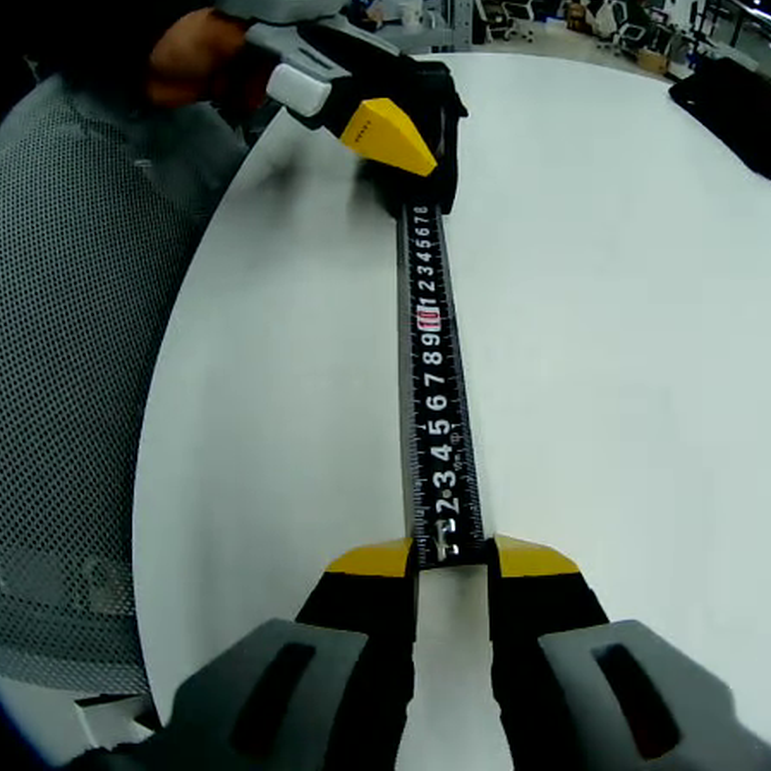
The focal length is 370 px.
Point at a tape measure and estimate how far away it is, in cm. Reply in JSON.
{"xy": [440, 471], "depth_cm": 12.7}
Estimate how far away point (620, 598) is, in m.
0.111
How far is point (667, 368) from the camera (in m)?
0.156
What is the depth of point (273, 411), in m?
0.150
